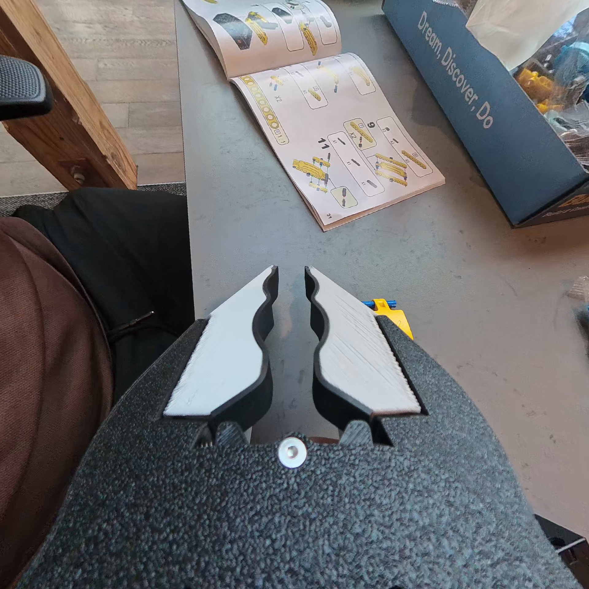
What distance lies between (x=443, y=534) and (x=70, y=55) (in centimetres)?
201.7

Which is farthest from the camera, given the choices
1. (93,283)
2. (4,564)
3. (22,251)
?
(93,283)

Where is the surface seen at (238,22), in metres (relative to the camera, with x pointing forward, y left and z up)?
(0.229, 0.052, 0.252)

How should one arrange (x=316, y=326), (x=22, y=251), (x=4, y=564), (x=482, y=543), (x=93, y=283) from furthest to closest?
(x=93, y=283)
(x=22, y=251)
(x=4, y=564)
(x=316, y=326)
(x=482, y=543)

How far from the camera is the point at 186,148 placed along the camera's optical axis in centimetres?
20.2

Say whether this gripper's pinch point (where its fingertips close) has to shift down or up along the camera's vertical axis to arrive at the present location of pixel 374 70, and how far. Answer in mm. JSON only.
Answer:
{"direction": "up", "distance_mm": 225}

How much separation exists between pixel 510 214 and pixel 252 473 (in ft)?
0.874

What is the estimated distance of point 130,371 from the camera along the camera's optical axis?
0.764 ft

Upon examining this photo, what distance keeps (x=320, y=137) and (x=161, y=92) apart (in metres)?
1.423

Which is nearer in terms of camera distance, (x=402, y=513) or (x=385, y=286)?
(x=402, y=513)

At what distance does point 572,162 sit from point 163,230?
0.368 meters

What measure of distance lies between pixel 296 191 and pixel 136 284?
8.25 inches

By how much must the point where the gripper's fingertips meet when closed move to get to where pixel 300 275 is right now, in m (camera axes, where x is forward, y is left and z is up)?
(0.021, -0.005, -0.001)

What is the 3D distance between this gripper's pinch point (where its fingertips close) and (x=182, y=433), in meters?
0.108

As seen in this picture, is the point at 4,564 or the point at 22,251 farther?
the point at 22,251

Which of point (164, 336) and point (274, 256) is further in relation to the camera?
point (164, 336)

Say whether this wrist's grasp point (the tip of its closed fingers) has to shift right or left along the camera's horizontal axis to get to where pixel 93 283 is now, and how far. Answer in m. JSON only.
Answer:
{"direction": "left", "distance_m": 0.209}

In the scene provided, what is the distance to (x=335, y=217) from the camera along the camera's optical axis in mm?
190

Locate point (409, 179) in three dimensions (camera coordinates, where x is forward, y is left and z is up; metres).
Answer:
(0.214, -0.100, 0.100)

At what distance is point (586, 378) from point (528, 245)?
0.103m

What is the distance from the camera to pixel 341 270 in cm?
17.8

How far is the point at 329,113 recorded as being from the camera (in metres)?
0.224

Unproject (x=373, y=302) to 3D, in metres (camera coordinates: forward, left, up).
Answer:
(0.164, -0.053, -0.005)

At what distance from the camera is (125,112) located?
1.110m

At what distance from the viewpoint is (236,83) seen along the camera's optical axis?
0.219m

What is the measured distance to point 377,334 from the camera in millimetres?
88

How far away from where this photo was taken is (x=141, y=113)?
111.6 centimetres
